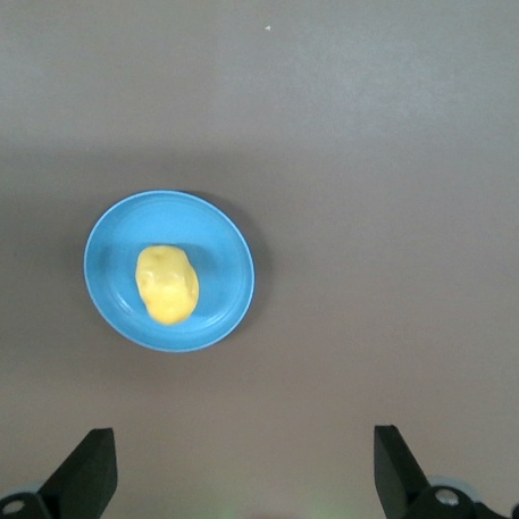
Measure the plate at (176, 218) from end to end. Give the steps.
Actual span ~ 19.9 cm
Edge pixels: (84, 270), (253, 270)
Apparent span = 253 - 84 = 169 px
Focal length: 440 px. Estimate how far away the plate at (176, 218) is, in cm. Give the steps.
Depth = focal length * actual span / apparent span = 440 * 19.9 / 169 = 51.8 cm
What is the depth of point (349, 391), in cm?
58.4
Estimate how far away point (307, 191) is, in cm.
49.8
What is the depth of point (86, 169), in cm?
49.7
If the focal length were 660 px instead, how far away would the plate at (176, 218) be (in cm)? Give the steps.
Depth = focal length * actual span / apparent span = 660 * 19.9 / 169 = 77.7 cm
